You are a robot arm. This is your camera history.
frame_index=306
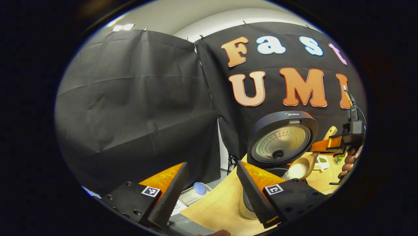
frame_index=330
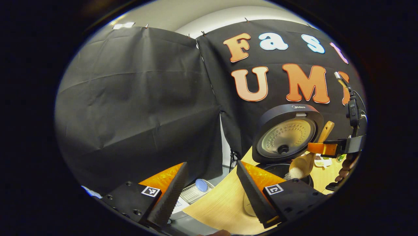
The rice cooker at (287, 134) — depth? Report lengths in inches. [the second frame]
The depth is 9.5 inches.

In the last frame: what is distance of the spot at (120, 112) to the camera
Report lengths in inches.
15.9 inches.

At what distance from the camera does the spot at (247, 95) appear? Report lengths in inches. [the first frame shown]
That's 31.8 inches.

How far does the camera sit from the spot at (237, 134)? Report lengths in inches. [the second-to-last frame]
Its depth is about 42.5 inches.

